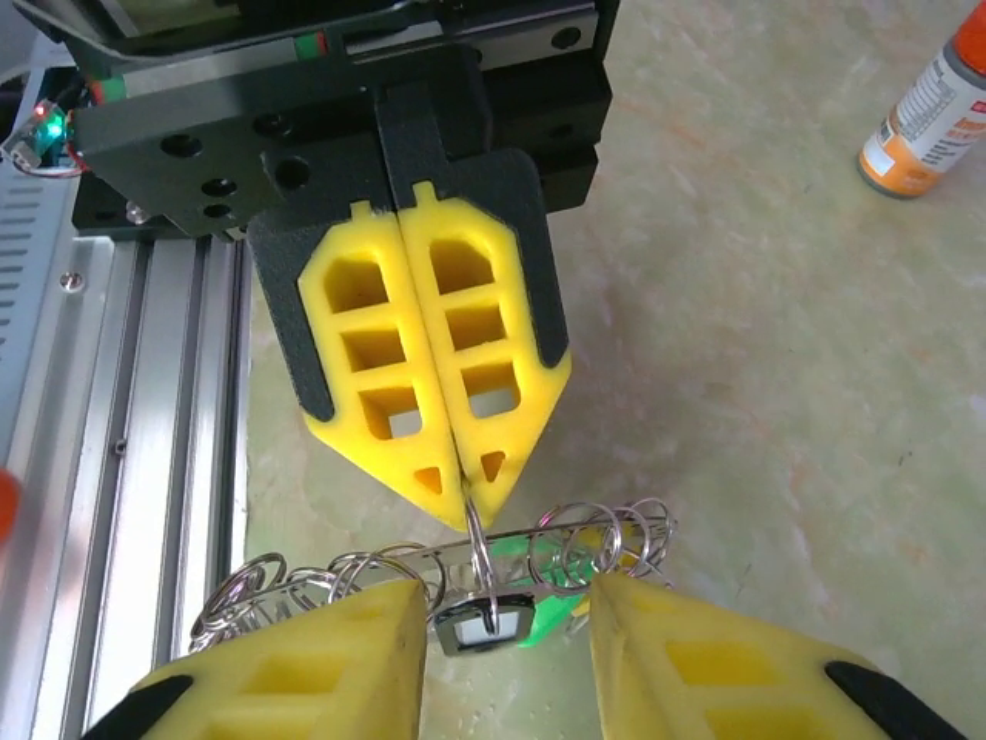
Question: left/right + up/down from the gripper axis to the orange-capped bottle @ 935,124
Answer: The gripper should go 26.3 cm right and 5.7 cm up.

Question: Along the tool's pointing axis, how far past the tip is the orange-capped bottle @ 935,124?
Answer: Around 32.0 cm forward.

